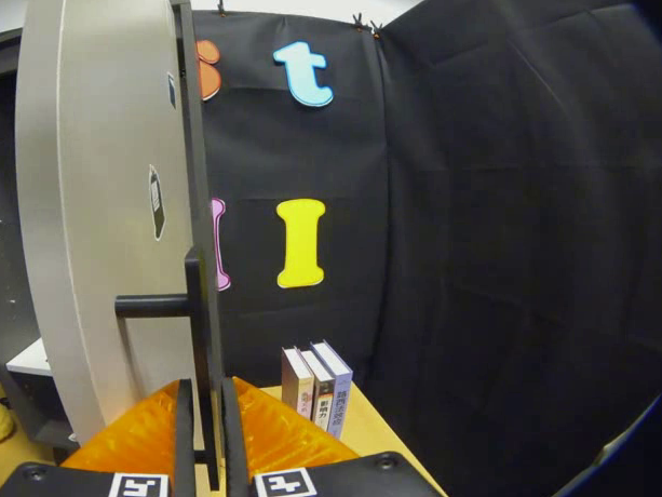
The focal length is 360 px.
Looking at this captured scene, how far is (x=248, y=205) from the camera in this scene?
264 millimetres

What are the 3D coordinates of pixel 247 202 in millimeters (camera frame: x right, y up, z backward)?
(-64, 41, -263)

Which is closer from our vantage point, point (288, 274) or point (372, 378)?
point (288, 274)

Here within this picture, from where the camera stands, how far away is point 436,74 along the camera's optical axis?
24.5 centimetres

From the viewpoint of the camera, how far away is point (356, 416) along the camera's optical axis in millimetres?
209

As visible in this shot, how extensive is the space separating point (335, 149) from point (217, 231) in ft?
0.424

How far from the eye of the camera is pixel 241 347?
0.281 meters

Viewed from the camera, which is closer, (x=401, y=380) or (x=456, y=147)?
(x=456, y=147)

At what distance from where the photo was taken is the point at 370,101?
305mm

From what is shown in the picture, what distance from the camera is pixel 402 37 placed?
26.9cm

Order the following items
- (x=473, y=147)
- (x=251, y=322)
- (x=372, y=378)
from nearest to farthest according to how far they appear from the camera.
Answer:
(x=473, y=147) → (x=251, y=322) → (x=372, y=378)

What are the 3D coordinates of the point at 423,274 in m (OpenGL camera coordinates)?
(0.081, -0.026, -0.291)

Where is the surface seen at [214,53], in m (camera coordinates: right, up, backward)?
(-0.082, 0.183, -0.234)

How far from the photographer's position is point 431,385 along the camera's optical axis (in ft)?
0.904

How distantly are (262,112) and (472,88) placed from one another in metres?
0.170

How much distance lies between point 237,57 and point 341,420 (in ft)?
1.006

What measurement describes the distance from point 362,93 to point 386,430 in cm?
30.6

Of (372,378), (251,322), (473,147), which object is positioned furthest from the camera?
(372,378)

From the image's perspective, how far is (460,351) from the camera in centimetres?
25.1

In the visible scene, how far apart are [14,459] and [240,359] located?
0.671 feet

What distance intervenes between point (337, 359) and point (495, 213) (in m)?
0.148

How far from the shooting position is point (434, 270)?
0.281m
